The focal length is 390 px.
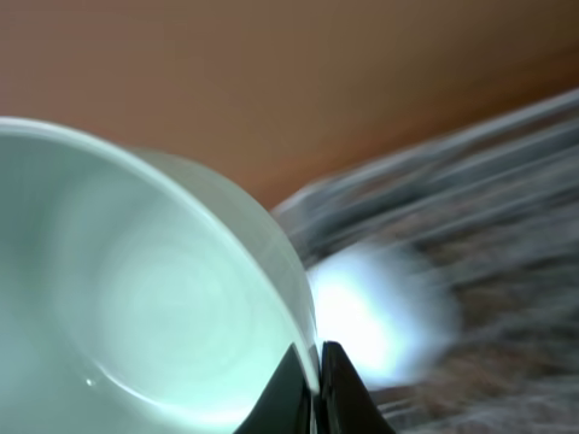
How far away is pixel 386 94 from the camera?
47.7 centimetres

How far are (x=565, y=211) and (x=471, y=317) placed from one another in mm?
149

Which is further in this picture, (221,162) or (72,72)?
(221,162)

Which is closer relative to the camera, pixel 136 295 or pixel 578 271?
pixel 136 295

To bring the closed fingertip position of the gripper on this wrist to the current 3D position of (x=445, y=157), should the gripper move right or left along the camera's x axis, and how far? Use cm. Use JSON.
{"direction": "right", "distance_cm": 14.6}

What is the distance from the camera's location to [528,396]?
32.3cm

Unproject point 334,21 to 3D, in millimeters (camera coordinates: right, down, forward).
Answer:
(45, -193, 382)

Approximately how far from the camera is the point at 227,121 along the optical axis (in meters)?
0.450

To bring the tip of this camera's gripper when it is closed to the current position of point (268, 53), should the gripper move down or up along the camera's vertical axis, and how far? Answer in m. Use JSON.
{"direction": "up", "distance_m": 0.198}

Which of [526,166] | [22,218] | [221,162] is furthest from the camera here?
[221,162]

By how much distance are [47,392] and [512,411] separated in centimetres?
34.6

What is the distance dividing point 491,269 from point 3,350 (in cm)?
38.1

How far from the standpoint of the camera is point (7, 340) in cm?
14.2

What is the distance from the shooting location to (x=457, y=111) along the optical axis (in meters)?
0.490

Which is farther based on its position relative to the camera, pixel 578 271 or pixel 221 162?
pixel 221 162

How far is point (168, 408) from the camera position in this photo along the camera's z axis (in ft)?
0.479

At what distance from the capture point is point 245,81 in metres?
0.412

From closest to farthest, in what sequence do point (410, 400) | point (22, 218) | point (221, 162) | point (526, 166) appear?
point (22, 218), point (410, 400), point (526, 166), point (221, 162)

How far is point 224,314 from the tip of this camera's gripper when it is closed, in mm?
56

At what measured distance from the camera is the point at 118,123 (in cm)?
41.2

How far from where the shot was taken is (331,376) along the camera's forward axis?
72 millimetres

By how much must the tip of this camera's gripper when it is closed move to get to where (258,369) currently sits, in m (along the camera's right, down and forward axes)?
(-0.016, 0.018, 0.040)

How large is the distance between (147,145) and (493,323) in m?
0.404

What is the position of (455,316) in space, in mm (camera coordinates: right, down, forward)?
(158, 95, 362)

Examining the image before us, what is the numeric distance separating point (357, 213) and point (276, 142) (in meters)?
0.154

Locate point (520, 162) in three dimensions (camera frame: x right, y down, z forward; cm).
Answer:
(24.5, -5.8, 39.8)

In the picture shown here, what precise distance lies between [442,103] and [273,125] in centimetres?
22.1
